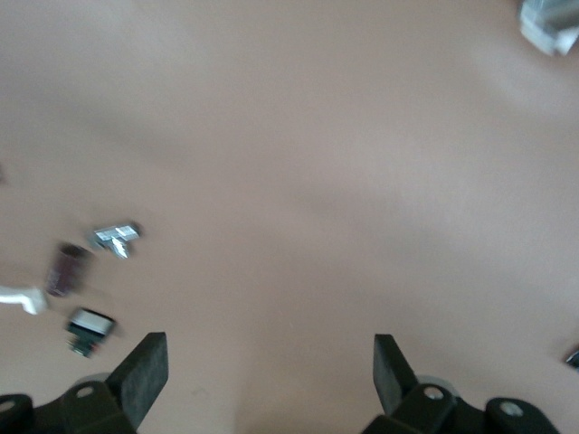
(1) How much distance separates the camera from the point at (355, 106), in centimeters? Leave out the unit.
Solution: 42.2
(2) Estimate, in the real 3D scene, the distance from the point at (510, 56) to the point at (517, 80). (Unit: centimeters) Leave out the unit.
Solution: 3.1
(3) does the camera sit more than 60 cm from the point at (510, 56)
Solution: nope
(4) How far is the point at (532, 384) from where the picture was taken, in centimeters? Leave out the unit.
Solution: 57.4
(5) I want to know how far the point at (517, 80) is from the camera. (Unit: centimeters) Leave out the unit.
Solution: 43.0
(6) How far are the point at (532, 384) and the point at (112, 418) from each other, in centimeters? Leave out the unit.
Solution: 69.4
